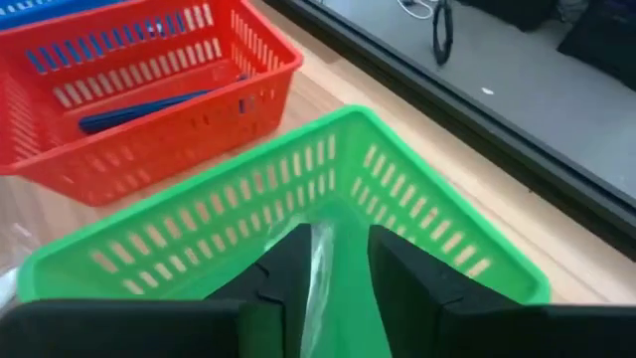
From the gripper, is the red basket @ (129, 54) toward the left or right edge of the image? left
In the image, to move the red basket @ (129, 54) to the green basket @ (336, 174), is the direction down or up? down
Taking the green basket @ (336, 174) as the fixed target, in which direction, right or left, must the red basket @ (129, 54) travel within the frame? right
Would moving the gripper ahead by 4.8 centimetres carry its fingertips past the green basket @ (336, 174)? Reply YES or NO. NO
